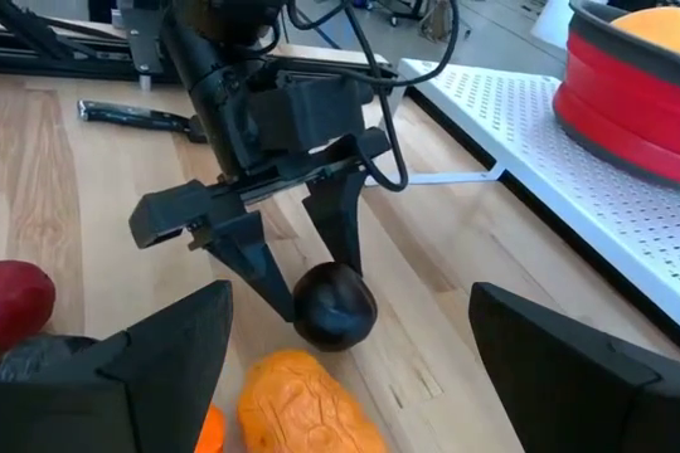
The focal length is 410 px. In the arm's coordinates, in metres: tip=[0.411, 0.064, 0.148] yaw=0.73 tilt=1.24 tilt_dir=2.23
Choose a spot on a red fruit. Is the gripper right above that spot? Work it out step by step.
Red fruit: at (1, 300)
Going straight down, the gripper lands: below the image
Error right in the image ≈ -0.152 m
Error up in the image ≈ 0.066 m
Image right, in the arm's axes = (cos(yaw), sin(yaw)) = (cos(0.73), sin(0.73)) = (0.745, 0.667)
Image up, in the arm's axes = (-sin(yaw), cos(yaw)) = (-0.667, 0.745)
Move = error right × image right + error up × image up = -0.152 × (0.745, 0.667) + 0.066 × (-0.667, 0.745) = (-0.157, -0.052) m
Goal = tip + move = (0.411, 0.064) + (-0.157, -0.052) = (0.254, 0.012) m
Distance to move = √((-0.157)² + (-0.052)²) = 0.165 m
Lined up (within 0.02 m)? 0.165 ≥ 0.02, so no
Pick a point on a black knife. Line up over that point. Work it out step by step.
Black knife: at (105, 112)
Going straight down, the gripper lands: below the image
Error right in the image ≈ -0.197 m
Error up in the image ≈ 0.318 m
Image right, in the arm's axes = (cos(yaw), sin(yaw)) = (cos(0.73), sin(0.73)) = (0.745, 0.667)
Image up, in the arm's axes = (-sin(yaw), cos(yaw)) = (-0.667, 0.745)
Move = error right × image right + error up × image up = -0.197 × (0.745, 0.667) + 0.318 × (-0.667, 0.745) = (-0.359, 0.106) m
Goal = tip + move = (0.411, 0.064) + (-0.359, 0.106) = (0.052, 0.170) m
Distance to move = √((-0.359)² + 0.106²) = 0.374 m
Lined up before moving (within 0.02 m)? 0.374 ≥ 0.02, so no
